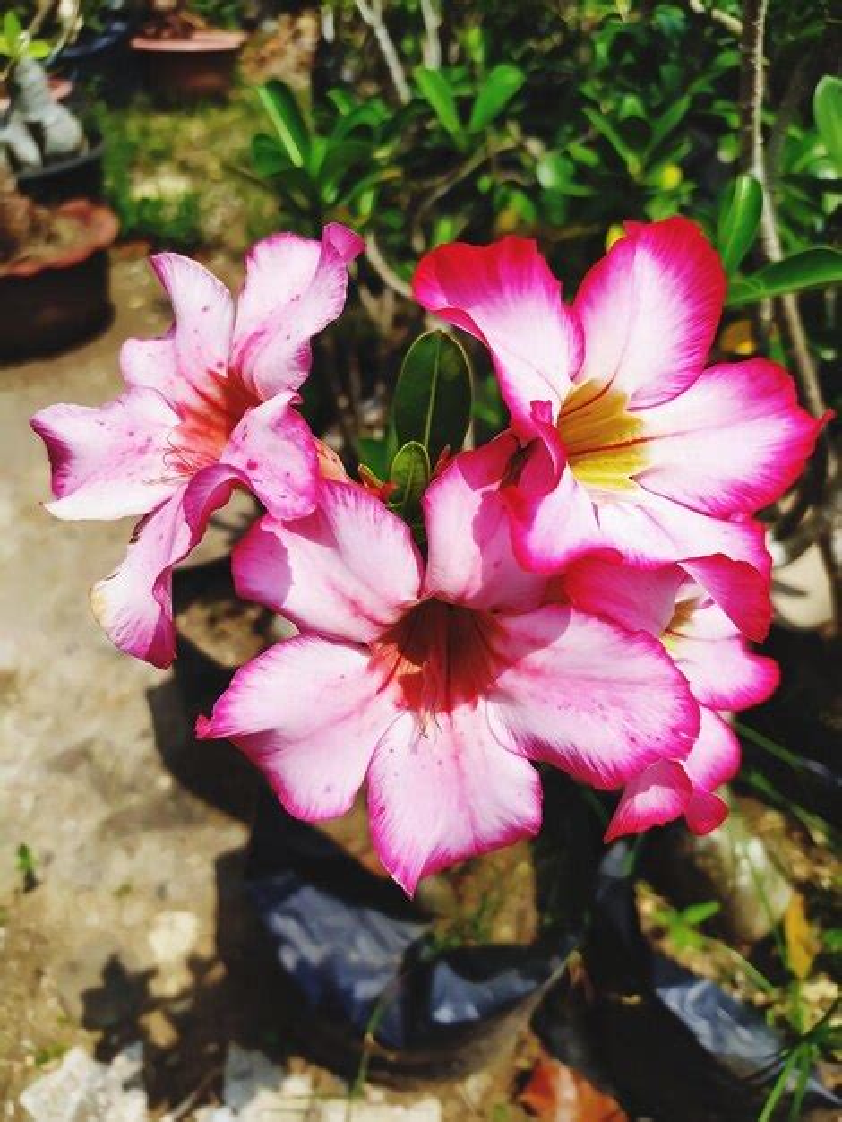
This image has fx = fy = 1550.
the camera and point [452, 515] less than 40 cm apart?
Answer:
yes
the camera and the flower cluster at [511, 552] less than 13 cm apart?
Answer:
no
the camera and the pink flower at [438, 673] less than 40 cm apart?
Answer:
yes
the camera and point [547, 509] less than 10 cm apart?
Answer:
no
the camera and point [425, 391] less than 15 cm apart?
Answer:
no
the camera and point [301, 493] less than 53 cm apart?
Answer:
yes
